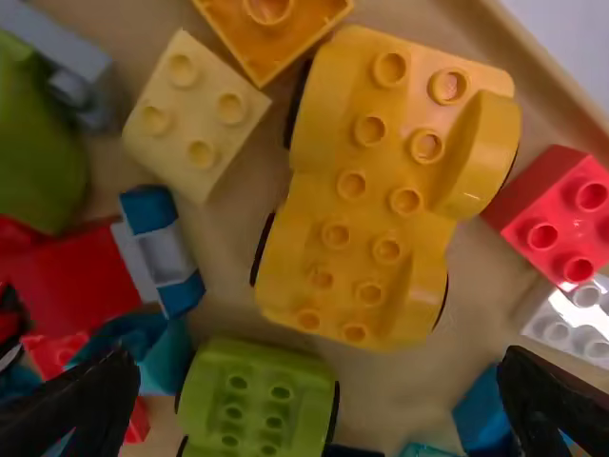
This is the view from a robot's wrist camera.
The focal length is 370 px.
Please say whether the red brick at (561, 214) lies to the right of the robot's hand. Yes.
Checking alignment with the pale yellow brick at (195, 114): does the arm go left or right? Left.
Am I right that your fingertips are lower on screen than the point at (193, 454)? No.
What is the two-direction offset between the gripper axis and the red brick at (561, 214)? Right by 7.2 centimetres and up by 3.0 centimetres.
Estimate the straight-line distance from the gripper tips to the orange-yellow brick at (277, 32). 8.7 centimetres.
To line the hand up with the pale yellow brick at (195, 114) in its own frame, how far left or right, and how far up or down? Left by 3.4 centimetres and up by 5.6 centimetres.
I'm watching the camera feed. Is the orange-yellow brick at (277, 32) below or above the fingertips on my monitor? Above.
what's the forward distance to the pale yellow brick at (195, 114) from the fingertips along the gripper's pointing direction 4.2 centimetres.
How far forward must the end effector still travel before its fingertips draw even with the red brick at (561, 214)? 2.8 centimetres.
